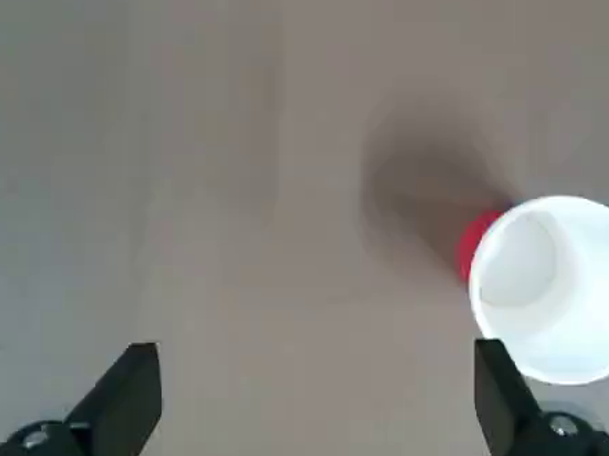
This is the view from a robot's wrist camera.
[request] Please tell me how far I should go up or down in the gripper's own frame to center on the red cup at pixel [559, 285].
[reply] Down by 1.0 inches.
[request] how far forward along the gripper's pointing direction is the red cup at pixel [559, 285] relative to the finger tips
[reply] Approx. 4.6 inches.
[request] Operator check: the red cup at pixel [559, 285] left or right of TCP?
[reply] Right.
